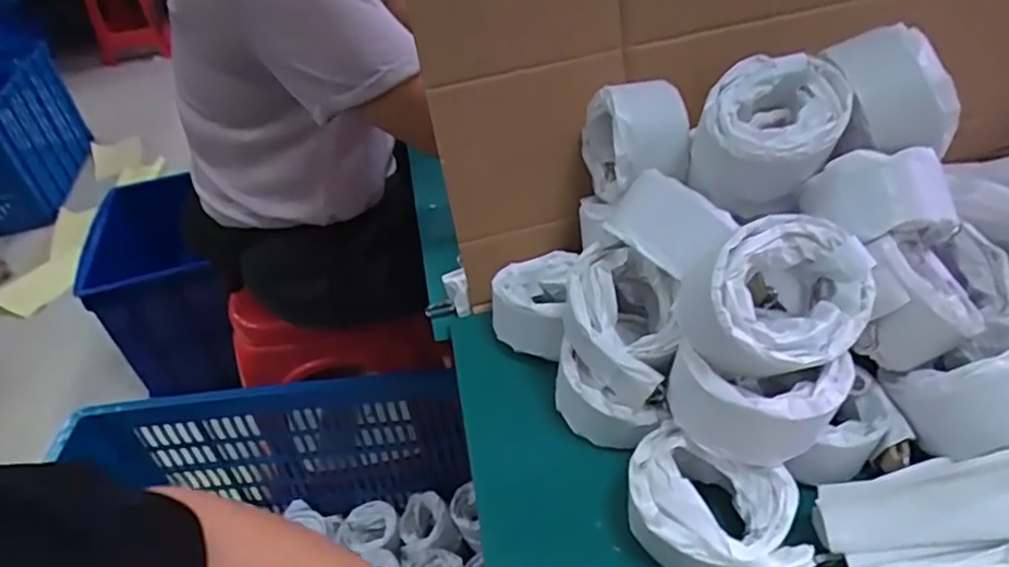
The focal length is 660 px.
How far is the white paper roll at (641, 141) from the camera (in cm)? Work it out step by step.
Opposite edges: (614, 84), (614, 202)
Actual size ~ 8.9 cm
Size in the image = 202 - 84 = 118 px
Distance = focal length * actual size / size in the image = 660 * 8.9 / 118 = 49.8 cm
